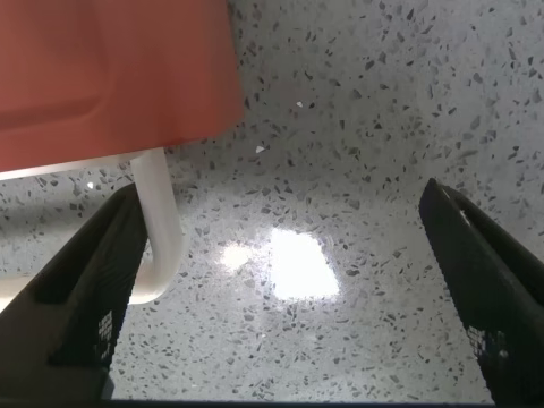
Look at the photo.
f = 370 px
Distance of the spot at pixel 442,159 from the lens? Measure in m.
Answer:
Roughly 0.146 metres.
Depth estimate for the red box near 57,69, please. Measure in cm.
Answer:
Estimated at 6.2 centimetres.
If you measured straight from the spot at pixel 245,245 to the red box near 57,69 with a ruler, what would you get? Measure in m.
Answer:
My estimate is 0.109 metres.
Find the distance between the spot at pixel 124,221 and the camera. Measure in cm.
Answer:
About 9.8 centimetres from the camera.
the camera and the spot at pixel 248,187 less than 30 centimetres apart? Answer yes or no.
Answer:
Yes
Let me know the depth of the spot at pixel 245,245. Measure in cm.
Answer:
About 16.0 centimetres.
